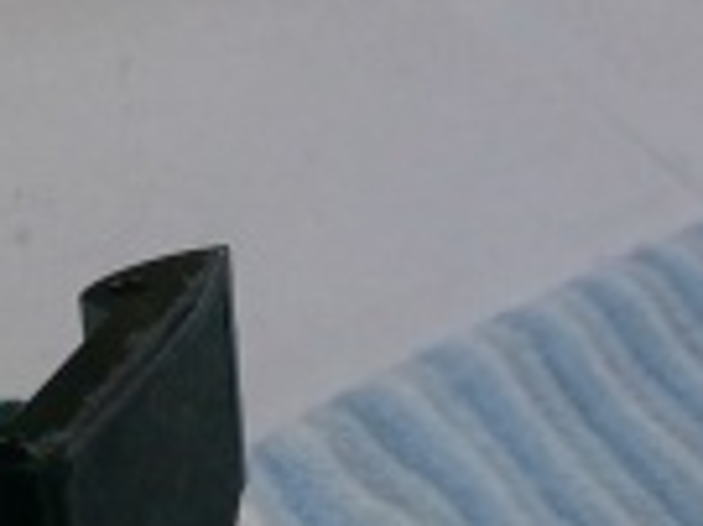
pixel column 195, row 320 camera range ... 3.6in.
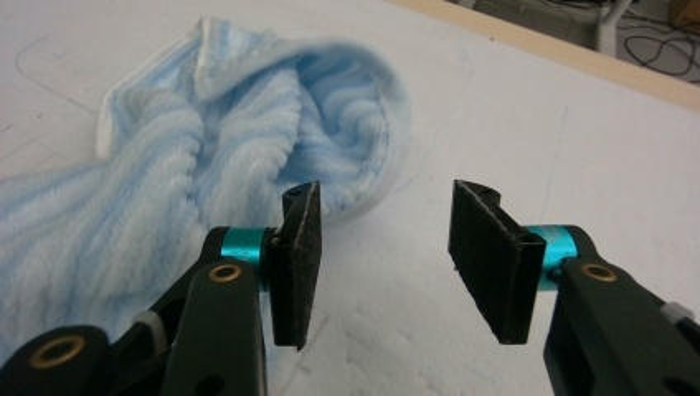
pixel column 672, row 142 camera range ... 9.4in.
